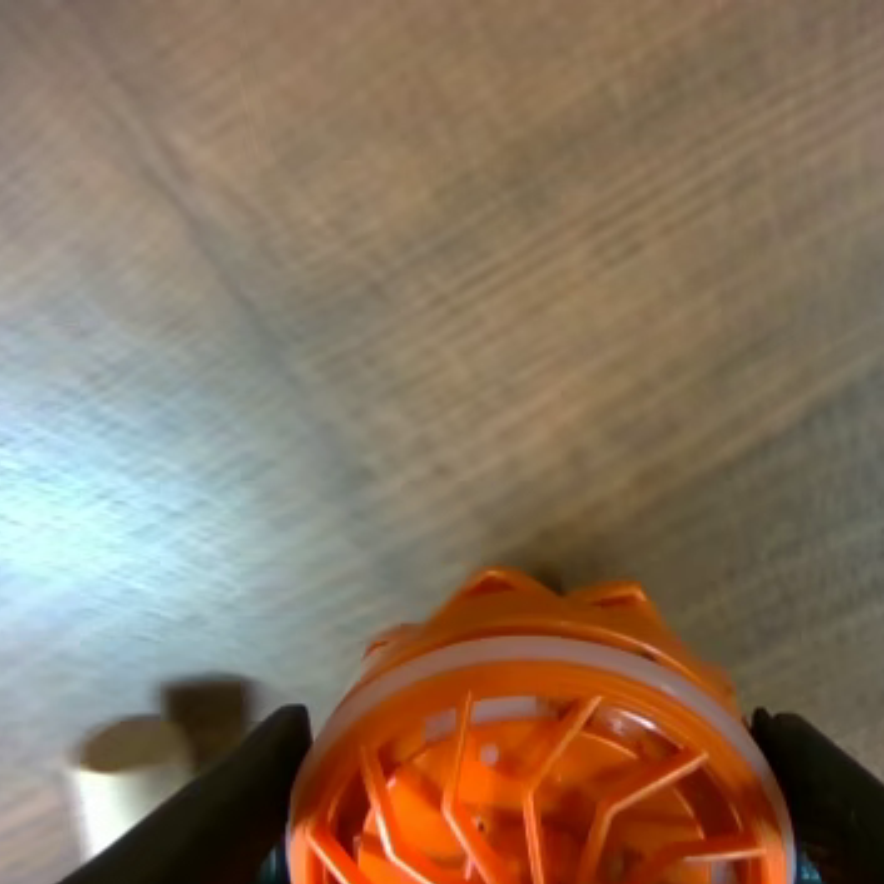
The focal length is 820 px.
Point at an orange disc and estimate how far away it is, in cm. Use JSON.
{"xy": [537, 767], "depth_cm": 7.8}
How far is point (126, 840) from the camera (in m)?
0.06
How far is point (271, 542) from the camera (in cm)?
12.4
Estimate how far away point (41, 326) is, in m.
0.12
